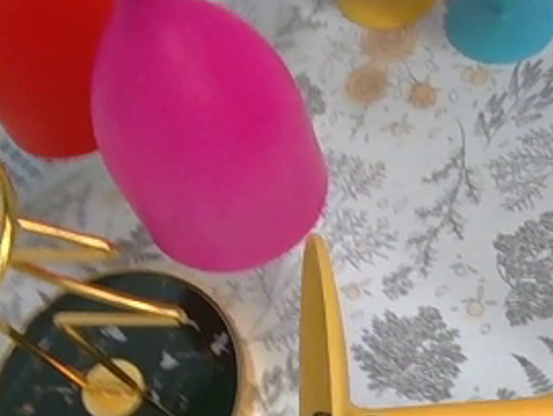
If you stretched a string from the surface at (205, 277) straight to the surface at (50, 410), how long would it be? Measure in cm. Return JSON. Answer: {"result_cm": 12.0}
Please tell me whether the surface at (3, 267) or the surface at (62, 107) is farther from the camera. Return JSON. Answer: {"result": "surface at (62, 107)"}
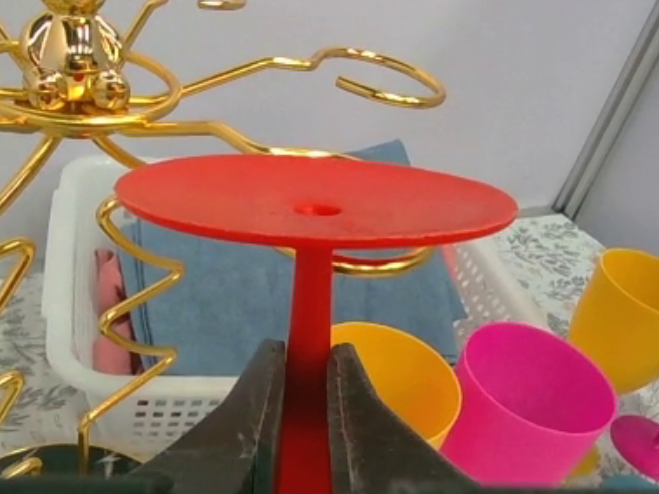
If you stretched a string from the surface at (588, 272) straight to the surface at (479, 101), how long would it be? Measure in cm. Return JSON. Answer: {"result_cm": 24.8}
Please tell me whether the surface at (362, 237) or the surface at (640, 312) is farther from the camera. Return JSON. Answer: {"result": "surface at (640, 312)"}
